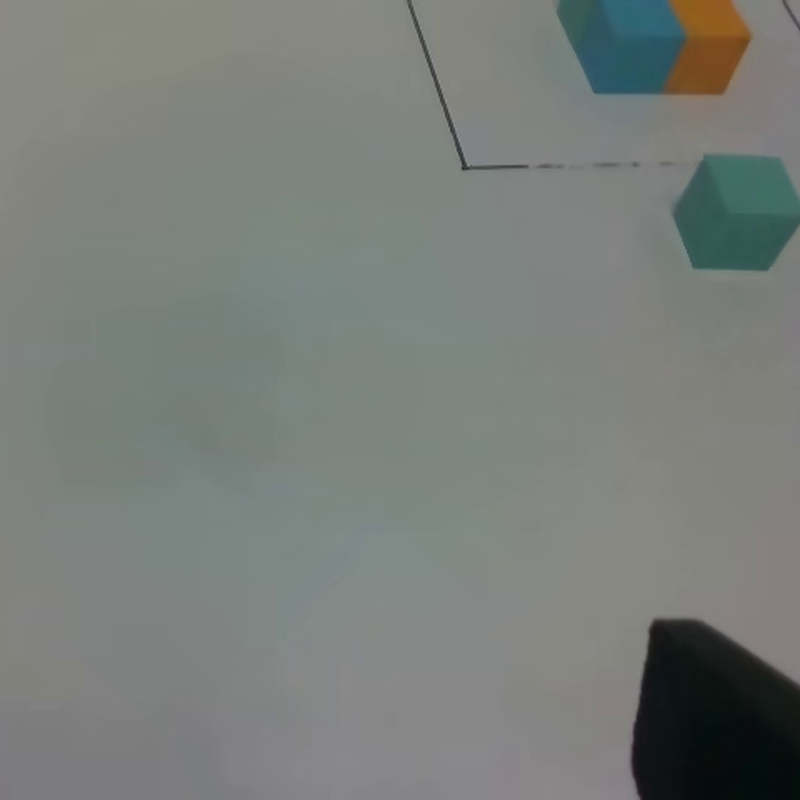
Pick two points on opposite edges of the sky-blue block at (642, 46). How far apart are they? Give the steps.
Physical span ≈ 5.8 cm
Edge pixels: (575, 46), (682, 46)
Apparent span = 682 − 575 = 107 px
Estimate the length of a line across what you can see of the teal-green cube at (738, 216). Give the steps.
Physical span ≈ 5.3 cm
Edge pixels: (737, 268), (741, 155)
Apparent span = √((741 − 737)² + (268 − 155)²) = 113 px
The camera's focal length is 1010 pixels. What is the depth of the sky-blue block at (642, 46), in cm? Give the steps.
Distance = focal length × physical span / apparent span = 1010 × 5.8 / 107 = 54.7 cm
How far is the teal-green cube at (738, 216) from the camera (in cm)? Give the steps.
Distance = focal length × physical span / apparent span = 1010 × 5.3 / 113 = 47.4 cm
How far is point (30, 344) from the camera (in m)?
0.43
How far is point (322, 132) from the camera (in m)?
0.52
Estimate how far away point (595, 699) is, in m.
0.35
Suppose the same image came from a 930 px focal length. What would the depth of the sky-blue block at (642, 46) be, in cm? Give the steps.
Distance = focal length × physical span / apparent span = 930 × 5.8 / 107 = 50.4 cm
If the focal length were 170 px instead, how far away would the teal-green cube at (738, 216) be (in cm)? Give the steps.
Distance = focal length × physical span / apparent span = 170 × 5.3 / 113 = 8.0 cm
